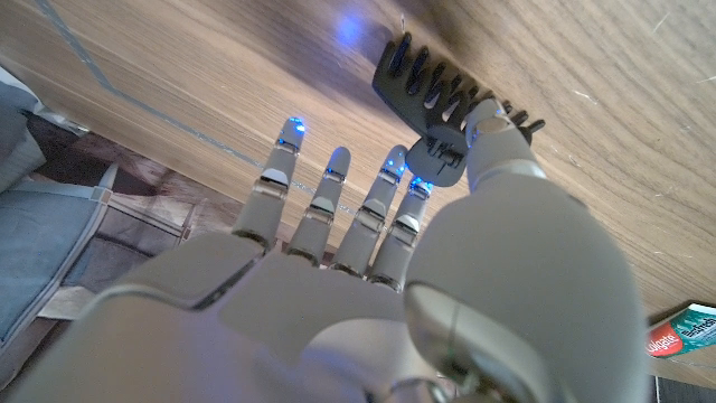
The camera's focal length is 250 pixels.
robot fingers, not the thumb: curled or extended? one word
extended
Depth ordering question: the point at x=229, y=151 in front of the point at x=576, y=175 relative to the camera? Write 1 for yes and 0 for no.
0
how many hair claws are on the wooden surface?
just one
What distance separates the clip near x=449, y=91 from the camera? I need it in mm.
143 millimeters
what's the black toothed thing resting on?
It's resting on the wood-grain surface.
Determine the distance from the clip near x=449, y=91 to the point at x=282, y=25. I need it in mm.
114 millimeters
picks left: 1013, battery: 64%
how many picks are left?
1013 picks
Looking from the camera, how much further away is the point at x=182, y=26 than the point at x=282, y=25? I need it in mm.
29 millimeters
